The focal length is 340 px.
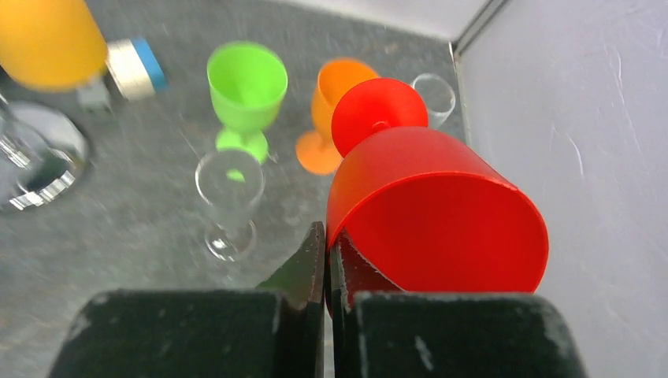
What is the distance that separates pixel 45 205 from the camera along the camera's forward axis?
0.410 metres

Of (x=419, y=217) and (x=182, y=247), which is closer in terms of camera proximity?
(x=419, y=217)

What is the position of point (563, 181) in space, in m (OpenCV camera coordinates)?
(0.325, -0.012, 0.475)

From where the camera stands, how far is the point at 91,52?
0.932 feet

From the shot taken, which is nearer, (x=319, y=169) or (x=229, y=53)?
(x=229, y=53)

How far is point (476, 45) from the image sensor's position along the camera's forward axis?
0.708 metres

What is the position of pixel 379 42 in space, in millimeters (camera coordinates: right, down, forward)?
(92, -289, 663)

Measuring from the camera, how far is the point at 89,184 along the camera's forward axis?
433 mm

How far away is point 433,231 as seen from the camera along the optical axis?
17.1 cm

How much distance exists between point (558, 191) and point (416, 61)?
355 mm

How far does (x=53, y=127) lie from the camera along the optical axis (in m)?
0.428

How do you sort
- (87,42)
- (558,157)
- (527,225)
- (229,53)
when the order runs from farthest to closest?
1. (558,157)
2. (229,53)
3. (87,42)
4. (527,225)

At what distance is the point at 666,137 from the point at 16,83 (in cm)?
78.9

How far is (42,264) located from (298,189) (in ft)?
1.052

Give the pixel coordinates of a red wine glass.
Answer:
(436, 213)

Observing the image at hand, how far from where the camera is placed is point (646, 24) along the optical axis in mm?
397

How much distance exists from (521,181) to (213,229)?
47.9cm

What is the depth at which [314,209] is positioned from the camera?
0.504 metres
